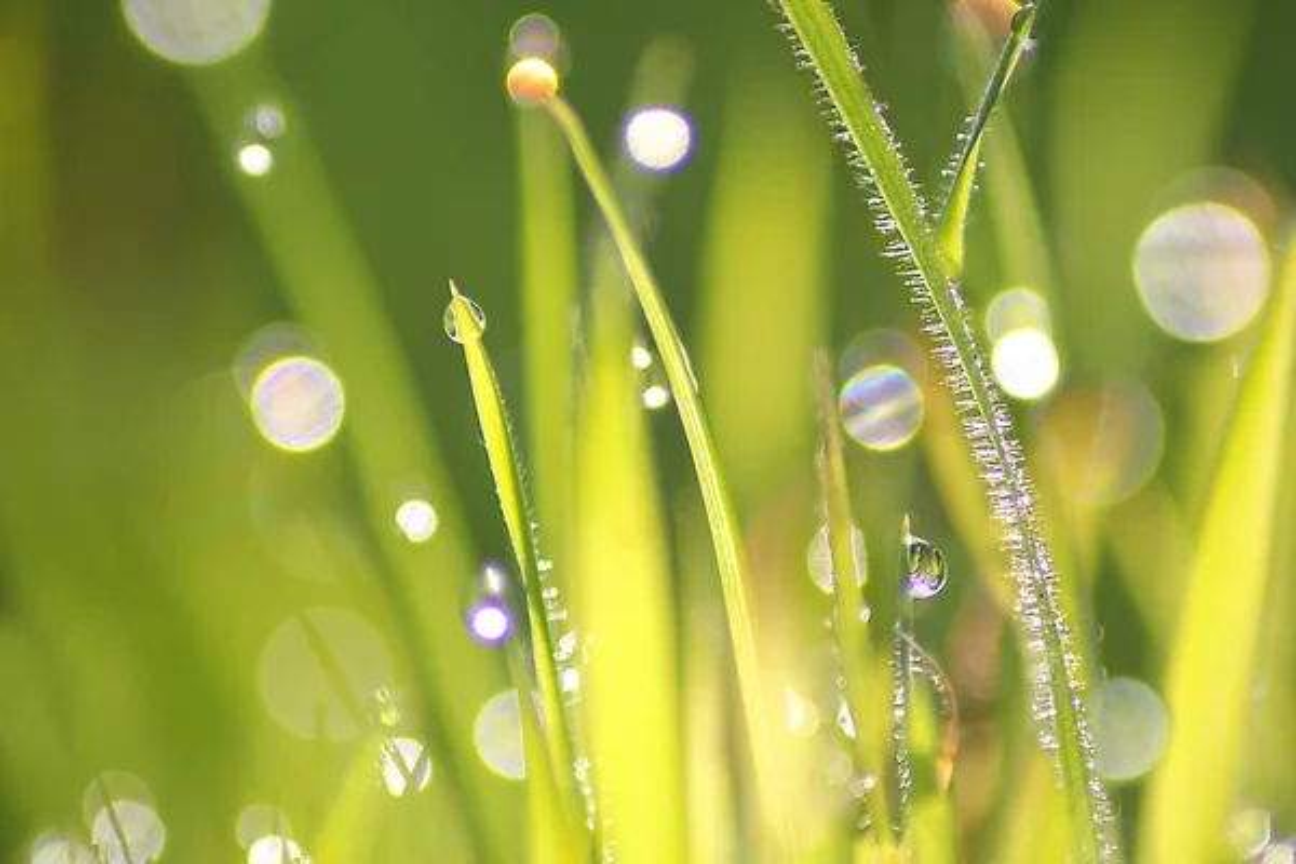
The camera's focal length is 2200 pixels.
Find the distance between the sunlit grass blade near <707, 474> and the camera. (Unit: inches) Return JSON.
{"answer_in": 4.3}
